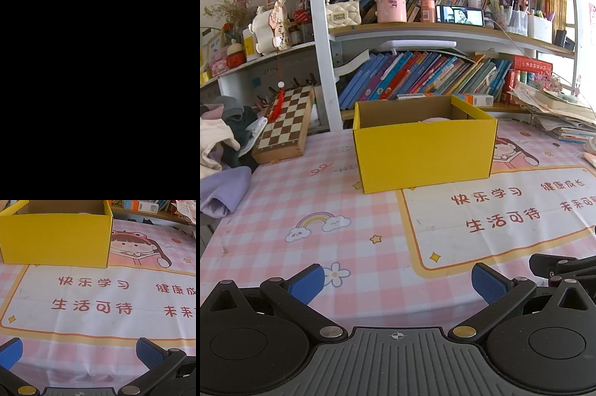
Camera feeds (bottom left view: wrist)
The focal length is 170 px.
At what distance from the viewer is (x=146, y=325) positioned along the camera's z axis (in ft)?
0.90

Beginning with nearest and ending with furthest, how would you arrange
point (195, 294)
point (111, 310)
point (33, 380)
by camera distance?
point (33, 380) < point (111, 310) < point (195, 294)

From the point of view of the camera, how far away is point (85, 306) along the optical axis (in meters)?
0.29

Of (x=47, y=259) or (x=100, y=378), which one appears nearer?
(x=100, y=378)

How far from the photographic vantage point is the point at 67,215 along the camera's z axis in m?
0.29

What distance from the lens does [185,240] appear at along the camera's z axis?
56.9cm

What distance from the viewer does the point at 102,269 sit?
371mm

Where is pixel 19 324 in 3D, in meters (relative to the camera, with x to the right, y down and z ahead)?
(-0.119, 0.041, 0.250)

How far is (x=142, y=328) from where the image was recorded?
26.9 centimetres

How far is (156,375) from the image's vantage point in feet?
0.22

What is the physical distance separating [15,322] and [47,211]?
373 millimetres

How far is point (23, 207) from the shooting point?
411 mm

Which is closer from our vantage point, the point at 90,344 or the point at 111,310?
the point at 90,344

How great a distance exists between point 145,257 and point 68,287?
0.729 feet

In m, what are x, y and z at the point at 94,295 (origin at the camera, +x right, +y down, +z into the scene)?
(-0.005, -0.004, 0.311)

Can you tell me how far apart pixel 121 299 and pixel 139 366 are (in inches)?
5.00

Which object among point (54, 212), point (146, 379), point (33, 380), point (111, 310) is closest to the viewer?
point (146, 379)

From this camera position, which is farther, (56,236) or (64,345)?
(56,236)

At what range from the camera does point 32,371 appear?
0.671 ft

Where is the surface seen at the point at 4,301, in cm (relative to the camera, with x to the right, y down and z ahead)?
(-16.4, 0.6, 27.9)

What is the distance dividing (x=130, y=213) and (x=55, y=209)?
0.32 meters

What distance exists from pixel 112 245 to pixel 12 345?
0.41m

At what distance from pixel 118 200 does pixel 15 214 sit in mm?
455
